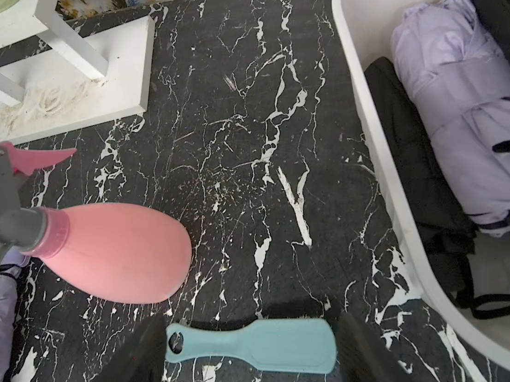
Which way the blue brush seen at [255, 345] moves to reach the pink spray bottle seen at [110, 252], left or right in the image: left.
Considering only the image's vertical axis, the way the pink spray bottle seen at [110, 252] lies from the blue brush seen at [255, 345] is up.
